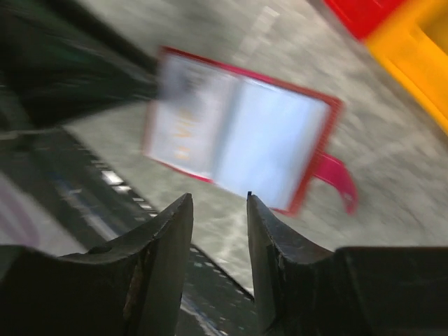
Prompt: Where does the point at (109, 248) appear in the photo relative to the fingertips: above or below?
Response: below

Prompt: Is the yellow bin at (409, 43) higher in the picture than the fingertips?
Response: yes

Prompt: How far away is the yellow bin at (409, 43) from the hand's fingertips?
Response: about 13.1 cm

